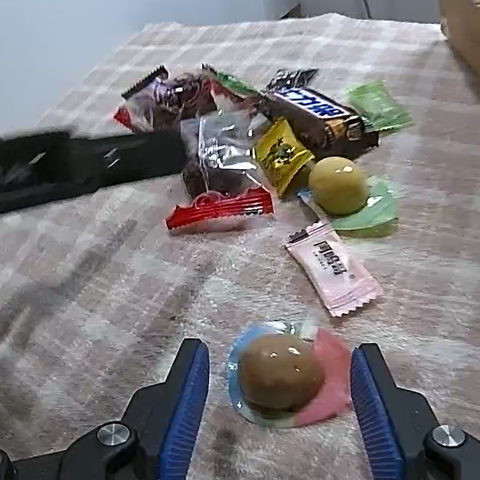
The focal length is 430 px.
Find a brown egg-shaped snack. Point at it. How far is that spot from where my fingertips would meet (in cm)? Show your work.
Where the fingertips would meet: pixel (278, 362), depth ≈ 12.9 cm
Brown egg-shaped snack: pixel (278, 368), depth ≈ 13.6 cm
Forward = object depth - fingertip depth = 13.6 - 12.9 = 0.7 cm
Right of the fingertips ≈ 0.0 cm
Down from the fingertips ≈ 0.4 cm
Distance = √(forward² + right² + down²) = √(0.7² + 0.0² + 0.4²) = 0.8 cm
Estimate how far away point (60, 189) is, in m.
0.11
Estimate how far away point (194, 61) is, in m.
0.35
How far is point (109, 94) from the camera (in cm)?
36.0
